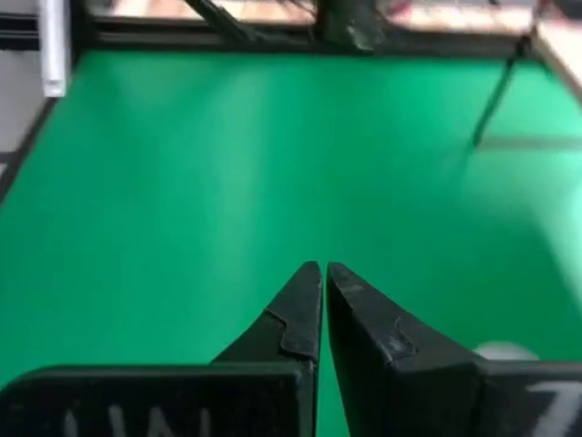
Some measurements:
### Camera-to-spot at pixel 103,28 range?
0.579 metres

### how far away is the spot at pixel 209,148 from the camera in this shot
0.453 metres

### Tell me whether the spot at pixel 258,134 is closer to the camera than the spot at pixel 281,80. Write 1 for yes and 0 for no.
1

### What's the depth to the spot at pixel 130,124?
0.473 metres

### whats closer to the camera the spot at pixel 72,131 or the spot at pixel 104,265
The spot at pixel 104,265

